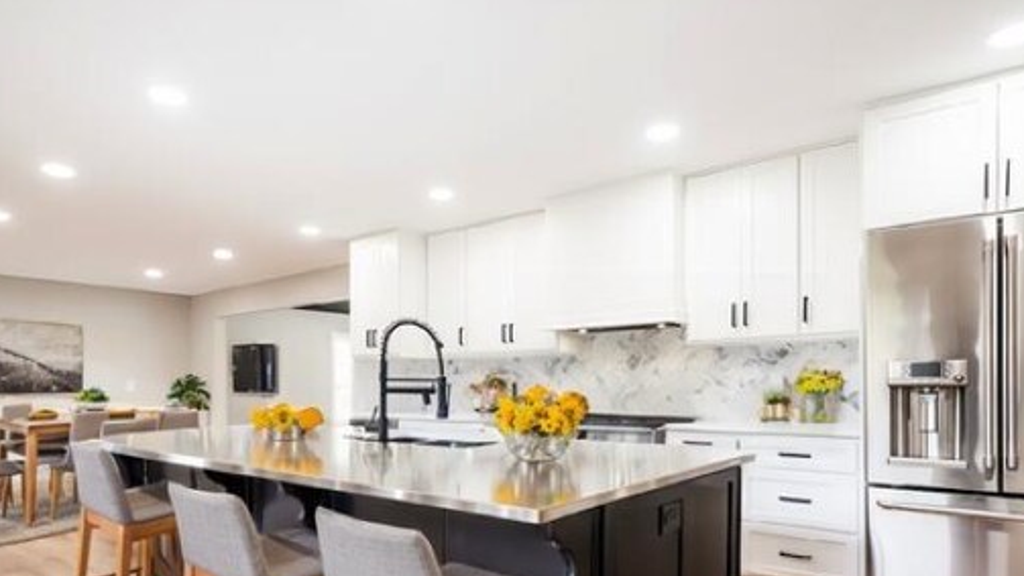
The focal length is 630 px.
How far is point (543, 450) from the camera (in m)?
1.973
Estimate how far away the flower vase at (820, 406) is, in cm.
362.7
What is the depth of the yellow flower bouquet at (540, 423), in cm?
196.3
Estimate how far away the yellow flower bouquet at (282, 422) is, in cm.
275.2
